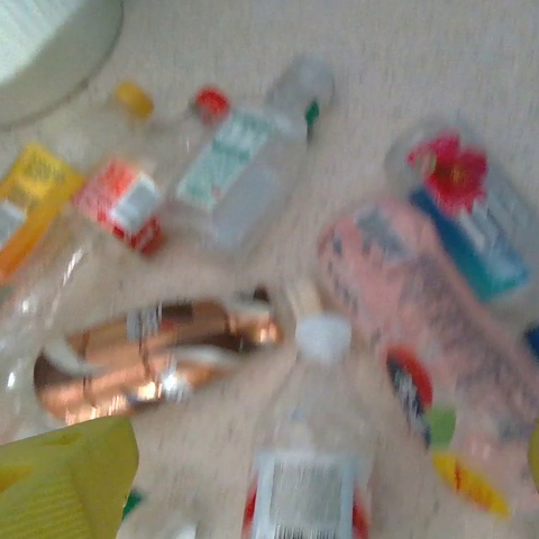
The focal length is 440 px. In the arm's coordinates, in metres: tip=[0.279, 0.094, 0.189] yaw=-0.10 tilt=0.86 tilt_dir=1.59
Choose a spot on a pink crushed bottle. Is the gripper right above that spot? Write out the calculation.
Pink crushed bottle: at (436, 326)
Going straight down, the gripper lands at: (374, 450)
Error right in the image ≈ 0.036 m
Error up in the image ≈ 0.055 m
Image right, in the arm's axes = (cos(yaw), sin(yaw)) = (cos(-0.10), sin(-0.10)) = (0.995, -0.100)
Image up, in the arm's axes = (-sin(yaw), cos(yaw)) = (0.100, 0.995)
Move = error right × image right + error up × image up = 0.036 × (0.995, -0.100) + 0.055 × (0.100, 0.995) = (0.041, 0.051) m
Target = tip + move = (0.279, 0.094) + (0.041, 0.051) = (0.320, 0.145) m
Distance to move = √(0.041² + 0.051²) = 0.065 m
Lined up (within 0.02 m)? 0.065 ≥ 0.02, so no
